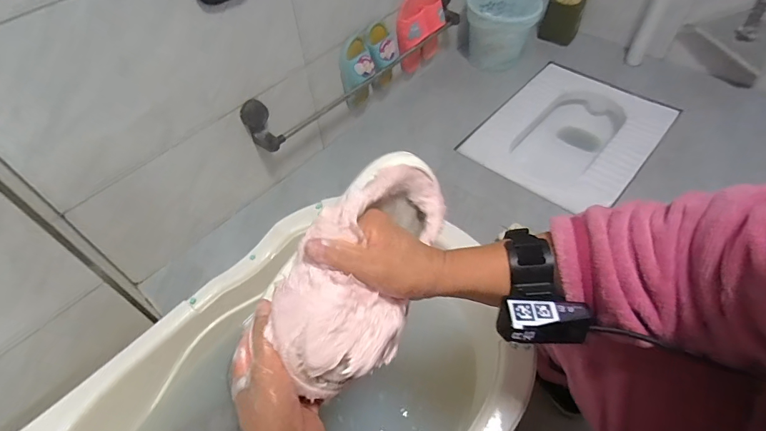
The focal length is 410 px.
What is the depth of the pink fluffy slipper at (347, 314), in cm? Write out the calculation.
Opposite edges: (396, 151), (306, 398)
True span across the line of sight: about 23.5 cm
Span in pixels = sqrt((396 - 306)^2 + (398 - 151)^2) = 263 px
Depth = focal length * true span / span in pixels = 410 * 23.5 / 263 = 36.6 cm
